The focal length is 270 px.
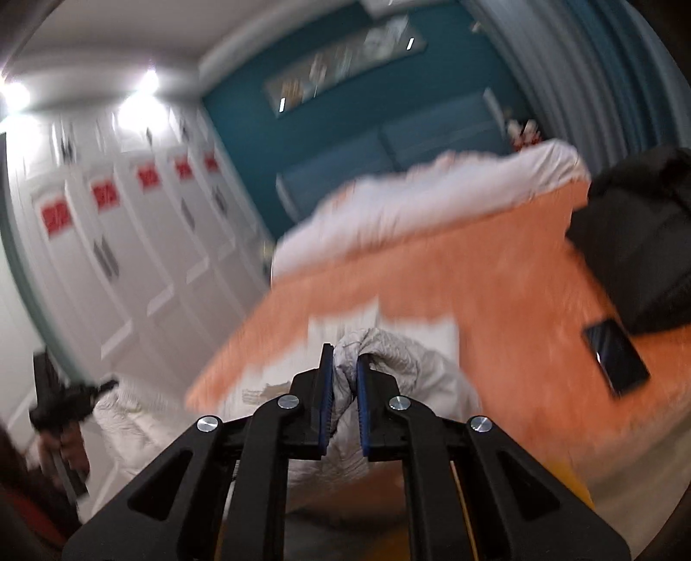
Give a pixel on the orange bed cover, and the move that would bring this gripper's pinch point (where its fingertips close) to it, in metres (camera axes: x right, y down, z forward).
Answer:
(497,311), offset (0.337, 0.035, 0.387)

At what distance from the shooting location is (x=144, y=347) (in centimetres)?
115.9

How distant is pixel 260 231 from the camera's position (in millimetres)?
2562

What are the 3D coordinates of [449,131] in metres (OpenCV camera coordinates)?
(0.798, -1.106, 1.679)

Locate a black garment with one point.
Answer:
(639, 233)

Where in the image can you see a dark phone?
(616, 354)

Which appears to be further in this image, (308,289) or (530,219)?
(308,289)

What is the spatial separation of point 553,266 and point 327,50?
7.635ft

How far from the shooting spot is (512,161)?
3.123 feet

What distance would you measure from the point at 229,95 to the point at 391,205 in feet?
7.028

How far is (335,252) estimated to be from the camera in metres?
1.332

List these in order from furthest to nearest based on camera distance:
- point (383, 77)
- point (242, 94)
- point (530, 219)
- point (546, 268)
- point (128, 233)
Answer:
point (242, 94), point (383, 77), point (128, 233), point (530, 219), point (546, 268)

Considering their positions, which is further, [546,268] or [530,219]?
[530,219]

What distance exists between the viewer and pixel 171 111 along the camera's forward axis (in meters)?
1.734

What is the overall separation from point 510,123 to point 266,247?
249.1cm

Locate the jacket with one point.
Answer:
(389, 350)

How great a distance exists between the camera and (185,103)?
6.273 feet

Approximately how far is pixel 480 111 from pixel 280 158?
175.0 cm

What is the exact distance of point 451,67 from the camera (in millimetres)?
1504

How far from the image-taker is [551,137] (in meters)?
1.415

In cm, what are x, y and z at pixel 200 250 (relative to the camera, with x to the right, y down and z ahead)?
(-106.8, -21.4, 178.8)
